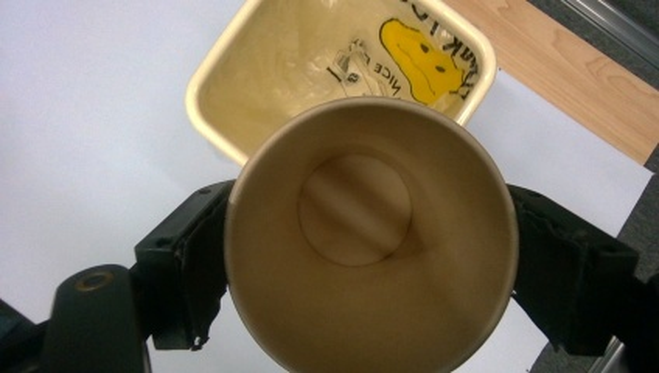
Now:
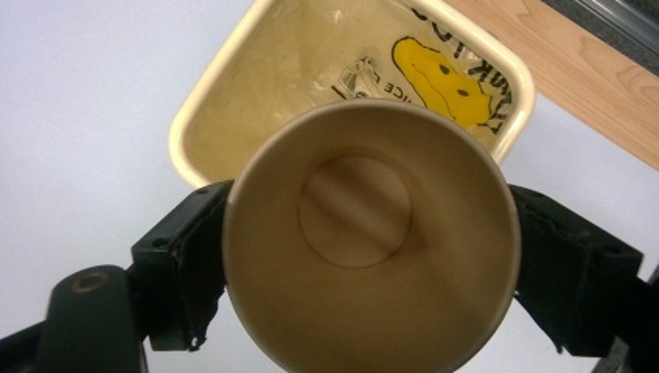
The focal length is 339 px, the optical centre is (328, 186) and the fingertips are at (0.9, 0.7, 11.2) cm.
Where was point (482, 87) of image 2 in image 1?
[455, 62]
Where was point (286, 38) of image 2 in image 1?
[287, 16]
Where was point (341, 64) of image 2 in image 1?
[335, 47]
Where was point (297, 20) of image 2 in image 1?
[297, 1]
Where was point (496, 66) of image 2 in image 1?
[465, 41]
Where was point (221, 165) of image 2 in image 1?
[228, 127]
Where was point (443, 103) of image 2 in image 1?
[424, 79]
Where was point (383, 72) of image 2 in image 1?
[372, 53]
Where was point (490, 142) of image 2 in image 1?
[459, 107]
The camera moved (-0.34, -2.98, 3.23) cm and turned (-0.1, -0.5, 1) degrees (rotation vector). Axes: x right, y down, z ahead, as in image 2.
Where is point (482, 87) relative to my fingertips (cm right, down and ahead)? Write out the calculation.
Same point in image 1: (455, 62)
Lens distortion: small
With the camera's turn undone = (455, 62) rotated by (0.1, 0.5, -1) degrees = (456, 59)
Shift in y = 59 - 87 = -28 px
Pixels from centre = 59 - 186 = -127 px
Depth = (focal length * move down - pixels from centre * move ahead) / shift = (339 * (-2.98) - (-127) * 3.23) / (-28) = (-1010.22 - (-410.21)) / (-28) = -600.01 / (-28) = 21.4 cm
Right of the camera = (x - centre x) * depth / focal length = (482 - 328) * 21.4 / 339 = 9.7 cm
Down from the camera = (y - centre y) * depth / focal length = (87 - 186) * 21.4 / 339 = -6.2 cm
Offset = (right, down, depth) - fingertips = (9.7, -6.2, 21.4) - (0.9, 0.7, 11.2) = (8.8, -6.9, 10.2) cm
Between the fingers? no
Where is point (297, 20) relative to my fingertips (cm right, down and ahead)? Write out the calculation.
Same point in image 1: (297, 1)
Lens distortion: small
With the camera's turn undone = (297, 1) rotated by (0.1, 0.5, -1) degrees = (297, 1)
Shift in y = 1 - 20 = -19 px
Pixels from centre = 1 - 186 = -185 px
Depth = (focal length * move down - pixels from centre * move ahead) / shift = (339 * (-2.98) - (-185) * 3.23) / (-19) = (-1010.22 - (-597.55)) / (-19) = -412.67 / (-19) = 21.7 cm
Right of the camera = (x - centre x) * depth / focal length = (297 - 328) * 21.7 / 339 = -2.0 cm
Down from the camera = (y - centre y) * depth / focal length = (20 - 186) * 21.7 / 339 = -10.6 cm
Offset = (right, down, depth) - fingertips = (-2.0, -10.6, 21.7) - (0.9, 0.7, 11.2) = (-2.9, -11.3, 10.5) cm
Between the fingers? no
